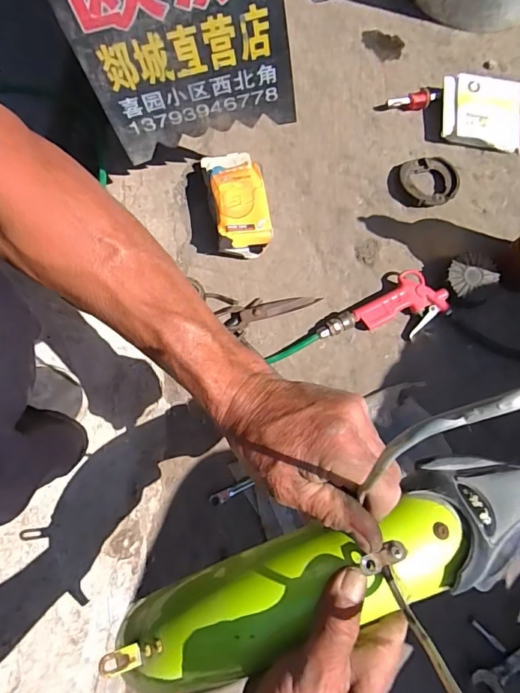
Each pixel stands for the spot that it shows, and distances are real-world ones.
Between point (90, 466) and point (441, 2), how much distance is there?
0.88m

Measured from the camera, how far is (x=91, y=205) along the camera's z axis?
29.0 centimetres

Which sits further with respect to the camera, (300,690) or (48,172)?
(48,172)

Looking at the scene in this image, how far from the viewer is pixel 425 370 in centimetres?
61.4

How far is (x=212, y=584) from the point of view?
0.31m

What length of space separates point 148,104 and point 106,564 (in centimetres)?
52.4

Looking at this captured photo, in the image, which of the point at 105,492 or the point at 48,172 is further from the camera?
the point at 105,492

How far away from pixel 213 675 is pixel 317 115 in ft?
2.41

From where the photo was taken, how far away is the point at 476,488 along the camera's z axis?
1.027ft

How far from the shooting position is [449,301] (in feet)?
2.06

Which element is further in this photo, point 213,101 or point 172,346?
point 213,101

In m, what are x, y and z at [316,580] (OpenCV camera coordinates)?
(0.036, 0.150, 0.290)

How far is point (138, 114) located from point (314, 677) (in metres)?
0.53

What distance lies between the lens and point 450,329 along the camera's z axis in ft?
2.06

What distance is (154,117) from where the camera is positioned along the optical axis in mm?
507

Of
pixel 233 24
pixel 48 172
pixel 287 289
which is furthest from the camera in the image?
pixel 287 289

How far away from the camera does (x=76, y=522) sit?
522 millimetres

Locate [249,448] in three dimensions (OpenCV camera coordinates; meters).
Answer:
(-0.006, 0.064, 0.282)

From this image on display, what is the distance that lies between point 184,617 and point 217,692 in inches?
12.53

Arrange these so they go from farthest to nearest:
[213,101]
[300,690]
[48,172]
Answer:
[213,101] > [48,172] > [300,690]

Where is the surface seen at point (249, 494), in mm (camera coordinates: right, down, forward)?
(-14, 187, 573)

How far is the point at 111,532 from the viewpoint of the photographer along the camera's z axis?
54.0 centimetres

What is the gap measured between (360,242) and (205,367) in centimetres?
44.1
